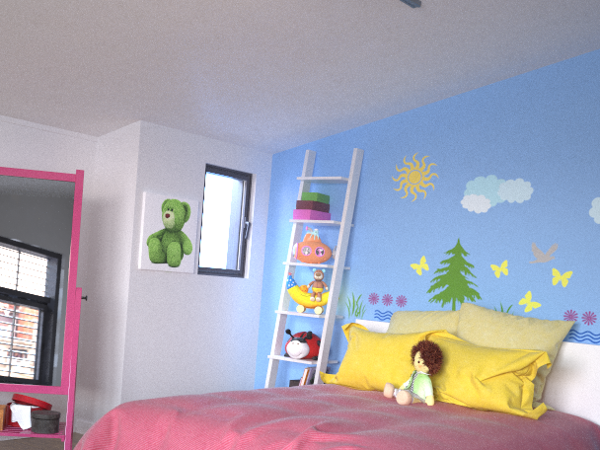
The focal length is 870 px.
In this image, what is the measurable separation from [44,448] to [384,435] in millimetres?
2224

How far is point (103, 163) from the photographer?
5.16m

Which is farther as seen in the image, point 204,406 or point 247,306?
point 247,306

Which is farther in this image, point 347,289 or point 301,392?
point 347,289

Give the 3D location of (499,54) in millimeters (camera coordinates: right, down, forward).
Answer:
(1021, -862, 4660)

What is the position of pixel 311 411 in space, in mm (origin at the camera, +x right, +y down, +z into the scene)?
(50, 800, 3713)

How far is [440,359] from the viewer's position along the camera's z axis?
4.22 m

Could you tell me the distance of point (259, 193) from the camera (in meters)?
5.86

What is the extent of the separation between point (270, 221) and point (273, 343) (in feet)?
2.94

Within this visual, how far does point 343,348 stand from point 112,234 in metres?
1.60

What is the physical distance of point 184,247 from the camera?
527cm

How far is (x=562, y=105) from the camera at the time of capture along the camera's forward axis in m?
4.82

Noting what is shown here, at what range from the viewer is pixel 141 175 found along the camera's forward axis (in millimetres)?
5006

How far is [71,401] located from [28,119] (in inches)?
62.3

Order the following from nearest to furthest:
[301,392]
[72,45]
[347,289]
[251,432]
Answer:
1. [251,432]
2. [72,45]
3. [301,392]
4. [347,289]

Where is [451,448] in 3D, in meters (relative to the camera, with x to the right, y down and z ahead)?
(0.57, 0.83, 3.21)

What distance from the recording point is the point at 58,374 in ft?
14.1

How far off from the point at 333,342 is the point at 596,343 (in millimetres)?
1645

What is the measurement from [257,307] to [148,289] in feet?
3.36

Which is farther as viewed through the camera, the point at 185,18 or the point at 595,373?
the point at 595,373

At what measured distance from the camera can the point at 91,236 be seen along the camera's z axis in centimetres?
517

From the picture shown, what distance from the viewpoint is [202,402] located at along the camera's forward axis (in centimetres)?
370

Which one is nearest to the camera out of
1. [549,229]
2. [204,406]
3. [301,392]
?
[204,406]
